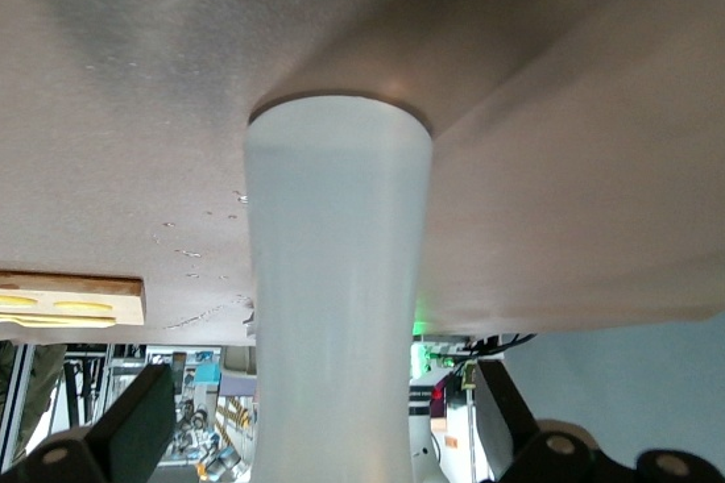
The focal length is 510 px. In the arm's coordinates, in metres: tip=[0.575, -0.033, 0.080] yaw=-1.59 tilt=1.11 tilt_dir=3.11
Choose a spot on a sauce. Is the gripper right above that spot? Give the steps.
Sauce: at (339, 258)
Where the gripper would land: (326, 367)
Offset right in the picture ≈ 0.004 m
Offset up in the picture ≈ 0.012 m
Picture right, in the arm's axes = (cos(yaw), sin(yaw)) = (cos(-1.59), sin(-1.59)) = (-0.019, -1.000)
Picture up, in the arm's axes = (-sin(yaw), cos(yaw)) = (1.000, -0.019)
Move = offset right * picture right + offset up * picture up = 0.004 * (-0.019, -1.000) + 0.012 * (1.000, -0.019) = (0.012, -0.004) m
Goal = tip + move = (0.575, -0.033) + (0.012, -0.004) = (0.587, -0.037) m
Distance to move = sqrt(0.012^2 + (-0.004)^2) = 0.013 m
Lined up (within 0.02 m)? 0.013 < 0.02, so yes
